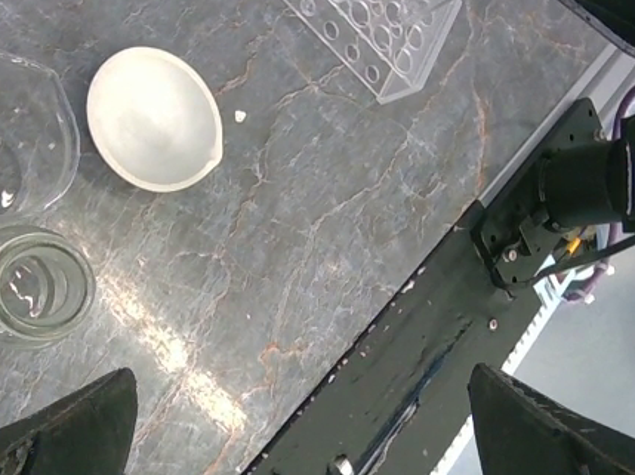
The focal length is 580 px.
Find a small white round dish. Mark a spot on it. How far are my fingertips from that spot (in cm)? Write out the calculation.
Where the fingertips would meet: at (302, 381), depth ≈ 14.9 cm
Small white round dish: at (154, 120), depth ≈ 27.8 cm
Forward = object depth - fingertip depth = 27.8 - 14.9 = 12.9 cm
Right of the fingertips ≈ -7.2 cm
Down from the fingertips ≈ -10.9 cm
Distance = sqrt(forward^2 + right^2 + down^2) = sqrt(12.9^2 + (-7.2)^2 + (-10.9)^2) = 18.4 cm
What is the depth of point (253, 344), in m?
0.325
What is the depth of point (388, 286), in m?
0.383
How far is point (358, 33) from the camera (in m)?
0.365
